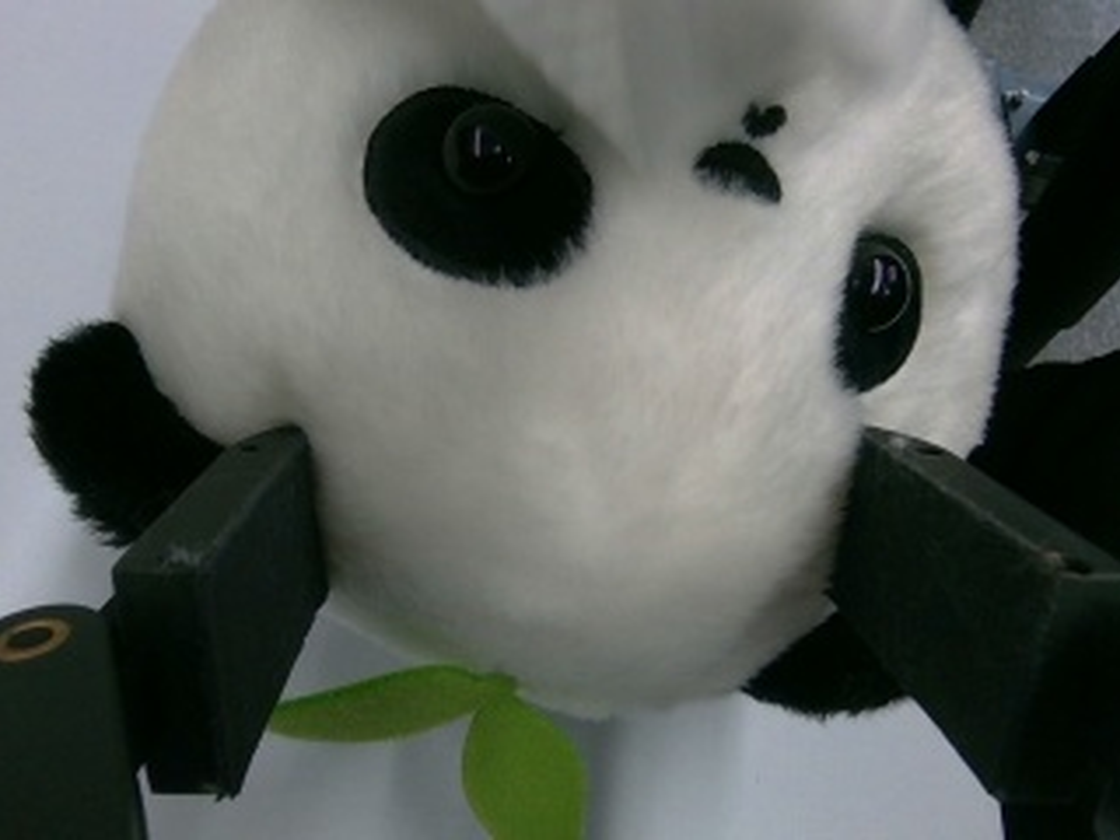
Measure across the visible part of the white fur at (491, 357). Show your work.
Real span ≈ 10.5 cm
Endpoints: (148, 357), (995, 357)
Span in pixels = 995 - 148 = 847 px
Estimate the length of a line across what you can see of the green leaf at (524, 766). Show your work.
Real span ≈ 1.7 cm
Endpoints: (463, 766), (582, 766)
Span in pixels = 582 - 463 = 119 px
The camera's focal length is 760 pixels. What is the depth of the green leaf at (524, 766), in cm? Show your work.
Distance from the camera = focal length · real span / span in pixels = 760 · 1.7 / 119 = 10.9 cm
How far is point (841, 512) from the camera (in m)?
0.09
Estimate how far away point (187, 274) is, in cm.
8.7
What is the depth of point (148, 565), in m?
0.06
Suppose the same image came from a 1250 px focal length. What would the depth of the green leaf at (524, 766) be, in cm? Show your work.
Distance from the camera = focal length · real span / span in pixels = 1250 · 1.7 / 119 = 17.9 cm
